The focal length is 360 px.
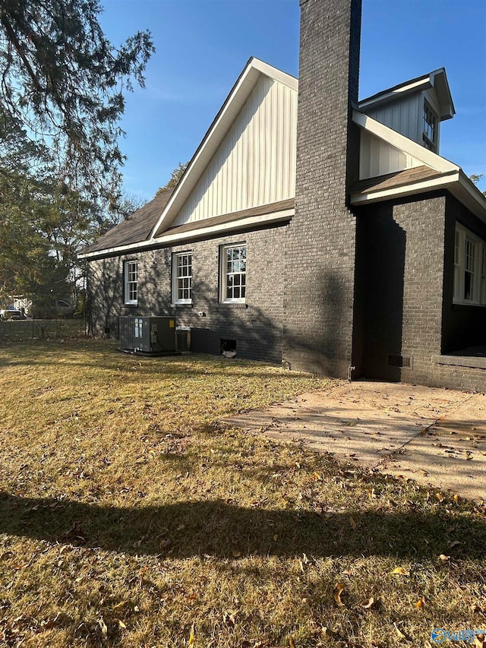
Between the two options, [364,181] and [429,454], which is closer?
[429,454]

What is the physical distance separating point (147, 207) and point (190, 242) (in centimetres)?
776

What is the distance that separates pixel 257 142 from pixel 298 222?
11.0 feet

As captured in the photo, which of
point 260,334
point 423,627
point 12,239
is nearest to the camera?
point 423,627

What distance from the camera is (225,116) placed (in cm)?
1088

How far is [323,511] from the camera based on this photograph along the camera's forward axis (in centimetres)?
291

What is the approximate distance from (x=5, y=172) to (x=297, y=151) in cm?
991

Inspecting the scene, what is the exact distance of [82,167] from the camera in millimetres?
7984

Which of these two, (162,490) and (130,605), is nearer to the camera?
(130,605)

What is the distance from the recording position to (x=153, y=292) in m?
13.8

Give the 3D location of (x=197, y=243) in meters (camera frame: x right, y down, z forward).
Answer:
(-1.49, -2.65, 11.94)

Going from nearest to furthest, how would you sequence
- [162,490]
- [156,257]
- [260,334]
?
1. [162,490]
2. [260,334]
3. [156,257]

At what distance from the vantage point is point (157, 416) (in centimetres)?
534

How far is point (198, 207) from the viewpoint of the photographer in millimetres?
12320

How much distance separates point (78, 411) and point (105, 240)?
43.7 ft

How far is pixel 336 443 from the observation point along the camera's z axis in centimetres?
423

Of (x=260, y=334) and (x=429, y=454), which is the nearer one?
(x=429, y=454)

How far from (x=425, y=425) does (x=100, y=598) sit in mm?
4238

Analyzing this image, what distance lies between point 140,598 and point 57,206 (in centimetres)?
1044

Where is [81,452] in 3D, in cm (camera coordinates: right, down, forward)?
(-191, 152, 429)

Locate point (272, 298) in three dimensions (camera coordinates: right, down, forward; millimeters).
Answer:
(784, -672, 9711)

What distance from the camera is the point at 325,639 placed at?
6.14ft

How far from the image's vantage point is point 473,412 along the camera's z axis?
17.6 ft
